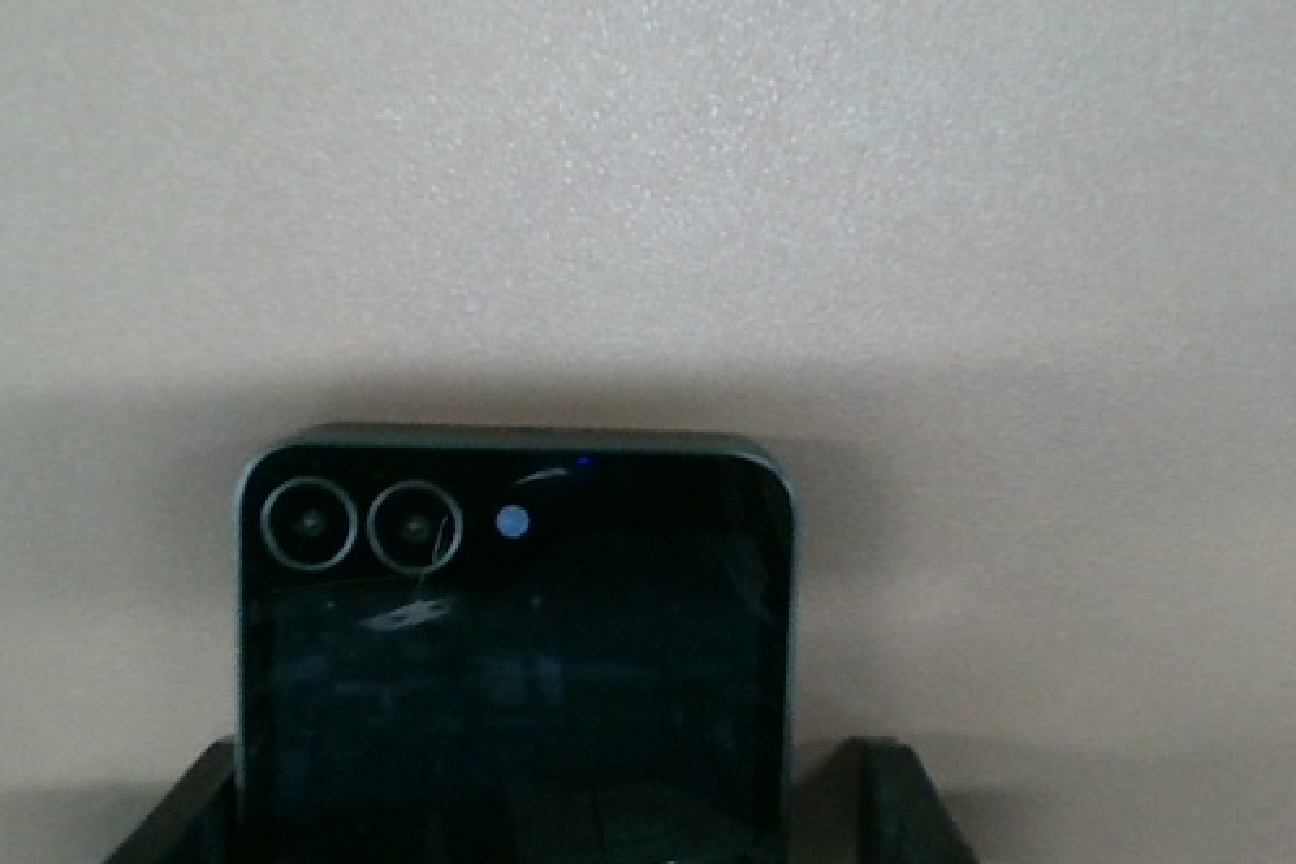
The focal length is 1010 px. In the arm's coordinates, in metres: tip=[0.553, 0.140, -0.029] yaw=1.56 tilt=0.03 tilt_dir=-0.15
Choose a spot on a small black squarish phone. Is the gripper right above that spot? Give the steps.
Small black squarish phone: at (519, 636)
Spot straight below the gripper: (564, 767)
Offset right in the picture ≈ -0.002 m
Offset up in the picture ≈ 0.035 m
Picture right, in the arm's axes = (cos(yaw), sin(yaw)) = (cos(1.56), sin(1.56)) = (0.011, 1.000)
Picture up, in the arm's axes = (-sin(yaw), cos(yaw)) = (-1.000, 0.011)
Move = offset right × picture right + offset up × picture up = -0.002 × (0.011, 1.000) + 0.035 × (-1.000, 0.011) = (-0.035, -0.002) m
Target = tip + move = (0.553, 0.140) + (-0.035, -0.002) = (0.518, 0.138) m
Distance to move = √((-0.035)² + (-0.002)²) = 0.035 m
Lined up (within 0.02 m)? 0.035 ≥ 0.02, so no
